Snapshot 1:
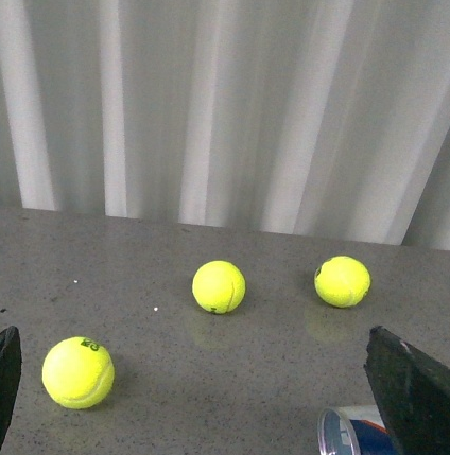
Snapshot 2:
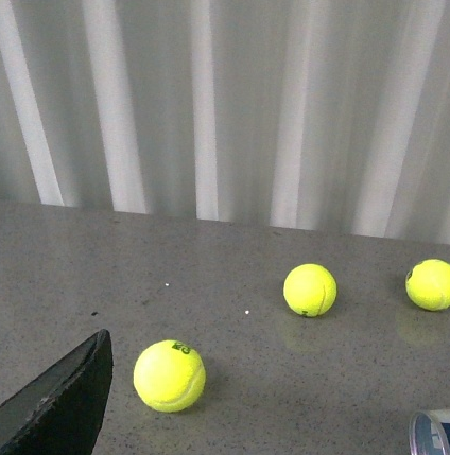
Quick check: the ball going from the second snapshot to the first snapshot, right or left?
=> left
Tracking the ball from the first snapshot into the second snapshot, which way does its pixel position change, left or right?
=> right
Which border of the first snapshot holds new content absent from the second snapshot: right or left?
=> right
